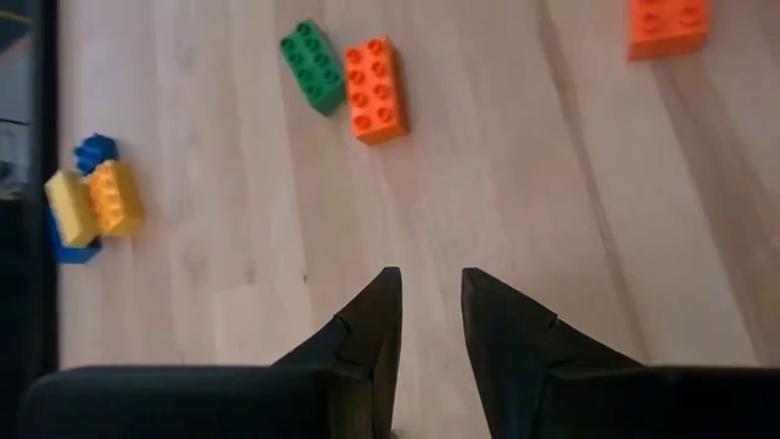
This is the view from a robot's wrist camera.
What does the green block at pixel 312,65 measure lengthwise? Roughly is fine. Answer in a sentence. The span of the green block at pixel 312,65 along its longest direction is 67 millimetres.
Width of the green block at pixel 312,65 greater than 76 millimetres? No.
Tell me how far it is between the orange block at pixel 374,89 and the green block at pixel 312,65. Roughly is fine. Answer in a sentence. Measured in 3D, the distance from the orange block at pixel 374,89 to the green block at pixel 312,65 is 58 millimetres.
